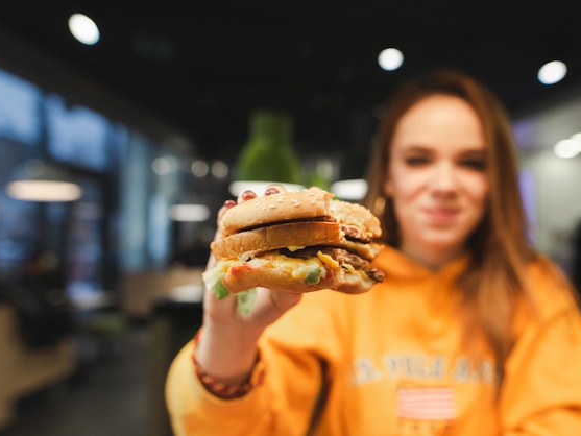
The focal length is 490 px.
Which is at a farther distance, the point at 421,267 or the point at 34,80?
the point at 34,80

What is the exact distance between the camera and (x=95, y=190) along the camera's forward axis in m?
8.59

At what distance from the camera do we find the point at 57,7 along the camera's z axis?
417 cm

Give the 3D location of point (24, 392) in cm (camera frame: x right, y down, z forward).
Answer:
(-273, 180, 508)

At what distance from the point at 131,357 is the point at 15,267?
7.51ft

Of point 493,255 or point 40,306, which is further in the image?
point 40,306

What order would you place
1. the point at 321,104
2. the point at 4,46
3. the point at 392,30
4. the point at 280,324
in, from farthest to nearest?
the point at 321,104, the point at 4,46, the point at 392,30, the point at 280,324

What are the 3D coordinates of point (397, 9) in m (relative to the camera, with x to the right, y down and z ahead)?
(0.83, -1.61, 3.79)

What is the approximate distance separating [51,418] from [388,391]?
4624 millimetres

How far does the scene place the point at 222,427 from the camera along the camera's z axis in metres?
1.05

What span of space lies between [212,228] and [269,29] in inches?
171

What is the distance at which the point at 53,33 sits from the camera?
522 cm

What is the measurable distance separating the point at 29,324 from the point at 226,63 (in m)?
3.47

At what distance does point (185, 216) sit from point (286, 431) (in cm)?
934

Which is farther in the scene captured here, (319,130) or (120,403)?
(319,130)

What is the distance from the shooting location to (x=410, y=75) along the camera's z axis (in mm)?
5230

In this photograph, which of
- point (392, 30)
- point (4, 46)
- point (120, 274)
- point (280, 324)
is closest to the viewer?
point (280, 324)

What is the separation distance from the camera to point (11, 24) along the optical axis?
16.1 ft

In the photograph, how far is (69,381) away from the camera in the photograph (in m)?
6.00

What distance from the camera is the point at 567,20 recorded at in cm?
327

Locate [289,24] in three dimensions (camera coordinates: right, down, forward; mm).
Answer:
(-8, -1613, 4086)

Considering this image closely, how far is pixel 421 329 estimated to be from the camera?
1.38 meters

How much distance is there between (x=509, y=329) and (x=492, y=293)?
0.11 meters
